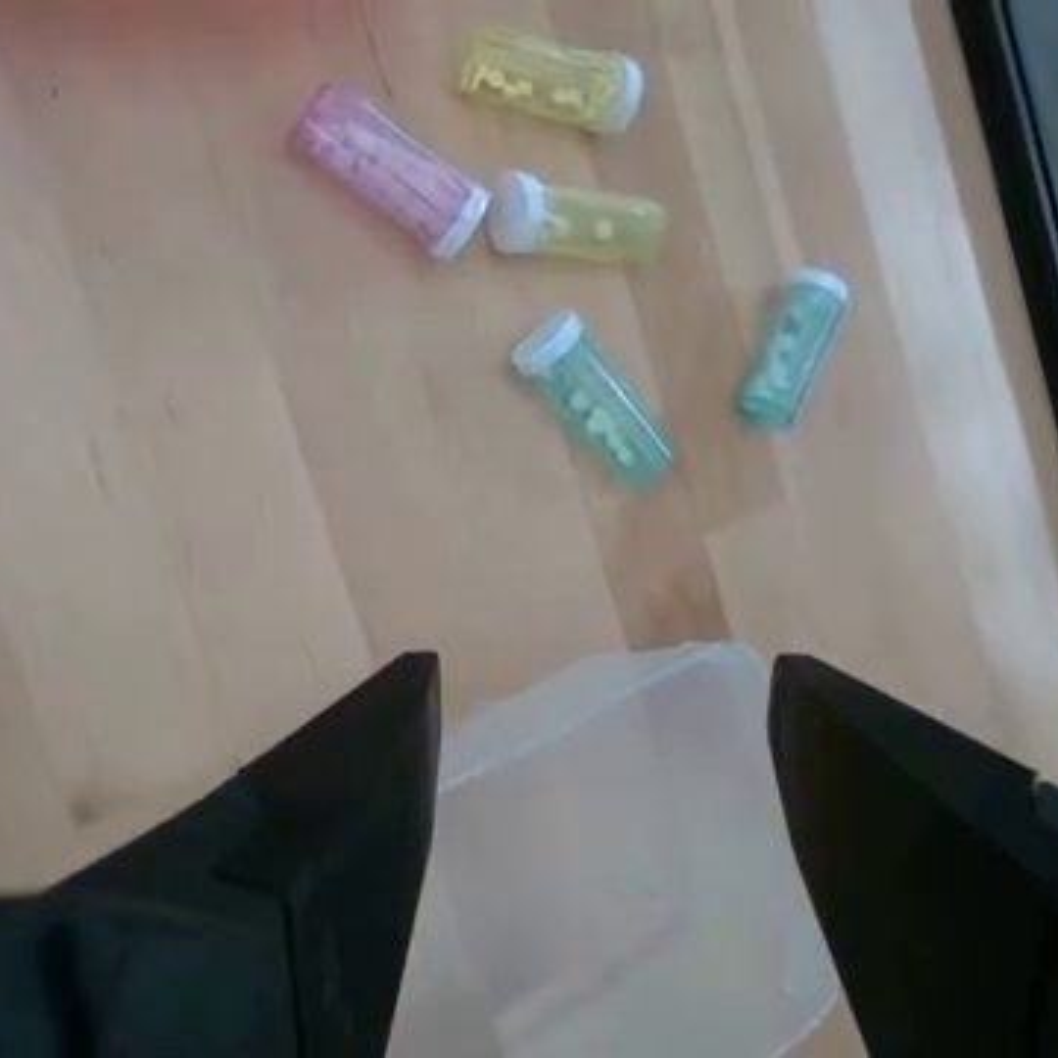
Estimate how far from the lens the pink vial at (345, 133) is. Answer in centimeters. 29.0 cm
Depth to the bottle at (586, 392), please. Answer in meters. 0.323 m
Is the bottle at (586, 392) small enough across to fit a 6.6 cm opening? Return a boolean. True
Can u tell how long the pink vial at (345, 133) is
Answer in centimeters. 6.2 cm
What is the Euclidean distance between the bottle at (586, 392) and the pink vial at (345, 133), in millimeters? 112 mm
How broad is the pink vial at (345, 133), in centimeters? 2.3 cm
